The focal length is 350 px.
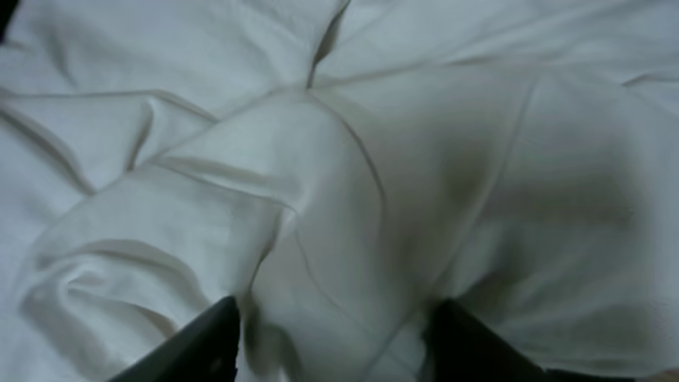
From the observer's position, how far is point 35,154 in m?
0.120

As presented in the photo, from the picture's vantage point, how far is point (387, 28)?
109 millimetres

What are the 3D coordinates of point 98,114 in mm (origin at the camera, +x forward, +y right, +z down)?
(121, -86, -28)

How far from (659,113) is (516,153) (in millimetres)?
40

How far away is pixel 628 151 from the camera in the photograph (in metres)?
0.094

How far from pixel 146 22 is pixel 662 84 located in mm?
163

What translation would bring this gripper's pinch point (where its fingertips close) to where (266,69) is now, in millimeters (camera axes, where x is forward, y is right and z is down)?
(20, -24, -75)

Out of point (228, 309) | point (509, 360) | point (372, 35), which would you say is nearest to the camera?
point (509, 360)

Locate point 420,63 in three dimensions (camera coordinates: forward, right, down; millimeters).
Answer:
(106, 25, -40)

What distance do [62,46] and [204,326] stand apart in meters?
0.121

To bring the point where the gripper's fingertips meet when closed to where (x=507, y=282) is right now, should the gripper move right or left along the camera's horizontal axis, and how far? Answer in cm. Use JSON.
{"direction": "right", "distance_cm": 4.7}

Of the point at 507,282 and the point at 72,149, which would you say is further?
the point at 72,149

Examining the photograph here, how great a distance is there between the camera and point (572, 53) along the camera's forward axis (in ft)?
0.321

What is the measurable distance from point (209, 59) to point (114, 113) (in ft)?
0.127

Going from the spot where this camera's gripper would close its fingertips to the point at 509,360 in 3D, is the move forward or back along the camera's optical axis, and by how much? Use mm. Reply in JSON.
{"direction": "back", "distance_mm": 34}

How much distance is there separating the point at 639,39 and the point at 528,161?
0.047 metres

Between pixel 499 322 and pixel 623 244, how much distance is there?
0.041 meters

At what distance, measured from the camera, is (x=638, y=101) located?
9.4 cm

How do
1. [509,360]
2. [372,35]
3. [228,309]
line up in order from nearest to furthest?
[509,360]
[228,309]
[372,35]

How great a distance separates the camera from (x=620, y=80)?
96mm

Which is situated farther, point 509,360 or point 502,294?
point 502,294

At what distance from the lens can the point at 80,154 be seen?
4.66 inches

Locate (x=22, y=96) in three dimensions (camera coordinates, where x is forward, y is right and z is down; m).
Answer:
(0.125, -0.116, -0.035)

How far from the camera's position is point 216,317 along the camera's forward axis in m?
0.079

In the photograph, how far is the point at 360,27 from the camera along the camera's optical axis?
0.113 metres

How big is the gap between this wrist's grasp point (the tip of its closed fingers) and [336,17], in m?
0.093
